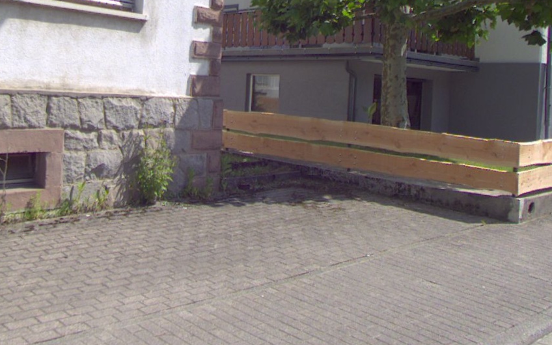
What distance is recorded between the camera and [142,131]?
21.6 ft

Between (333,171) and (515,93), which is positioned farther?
(515,93)

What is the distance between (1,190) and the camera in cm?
534

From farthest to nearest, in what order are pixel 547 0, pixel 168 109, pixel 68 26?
pixel 547 0 → pixel 168 109 → pixel 68 26

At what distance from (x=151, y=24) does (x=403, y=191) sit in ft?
12.2

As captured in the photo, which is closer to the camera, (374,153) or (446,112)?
(374,153)

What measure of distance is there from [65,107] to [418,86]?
38.7 feet

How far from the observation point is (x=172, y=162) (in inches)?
269

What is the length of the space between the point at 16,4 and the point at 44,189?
5.33 ft

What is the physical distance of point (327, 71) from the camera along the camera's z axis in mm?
13106

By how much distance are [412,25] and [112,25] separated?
589cm

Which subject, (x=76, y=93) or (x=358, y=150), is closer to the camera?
(x=76, y=93)

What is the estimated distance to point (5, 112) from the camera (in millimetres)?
5287

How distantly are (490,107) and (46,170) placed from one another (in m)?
11.7

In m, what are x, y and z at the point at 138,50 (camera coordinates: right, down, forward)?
(-1.43, -1.22, 6.53)

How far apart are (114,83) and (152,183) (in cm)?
108

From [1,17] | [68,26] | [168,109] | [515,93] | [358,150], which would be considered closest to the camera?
[1,17]

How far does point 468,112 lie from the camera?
1555 centimetres

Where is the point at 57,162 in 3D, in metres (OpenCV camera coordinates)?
(-2.03, -0.08, 5.82)

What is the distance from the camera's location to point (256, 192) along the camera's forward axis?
7.70 meters

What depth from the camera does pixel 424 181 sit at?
825 cm

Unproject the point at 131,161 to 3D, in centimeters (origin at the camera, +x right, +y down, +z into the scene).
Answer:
(-150, -10, 657)

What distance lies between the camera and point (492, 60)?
594 inches
